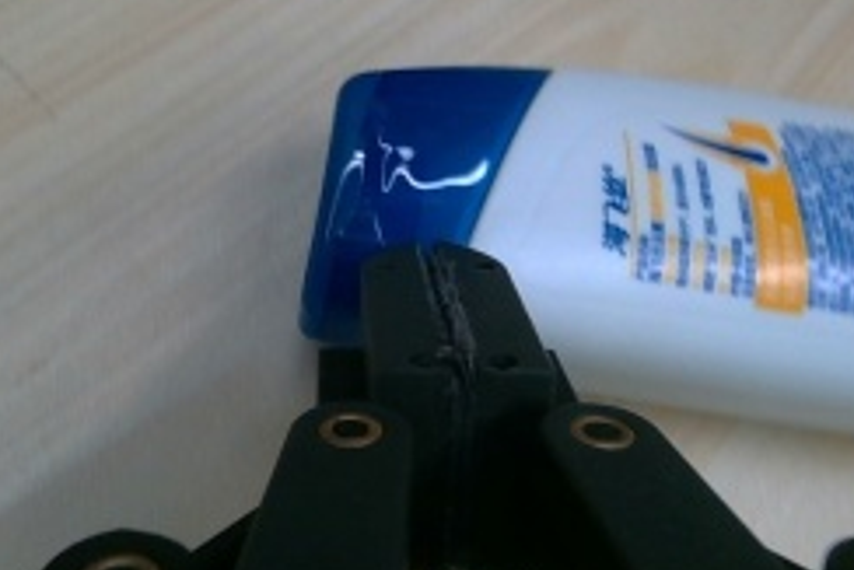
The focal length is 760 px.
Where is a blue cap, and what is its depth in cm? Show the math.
Pixel: (425, 120)
Endpoints: (329, 157), (474, 226)
Span in the image = √((474 - 329)² + (226 - 157)²) = 161 px
Physical span ≈ 2.4 cm
Depth = focal length × physical span / span in the image = 760 × 2.4 / 161 = 11.3 cm
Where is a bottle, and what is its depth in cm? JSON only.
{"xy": [789, 264], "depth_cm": 11.3}
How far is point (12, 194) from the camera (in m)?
0.141
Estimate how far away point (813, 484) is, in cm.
13.7
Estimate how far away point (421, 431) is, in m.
0.077
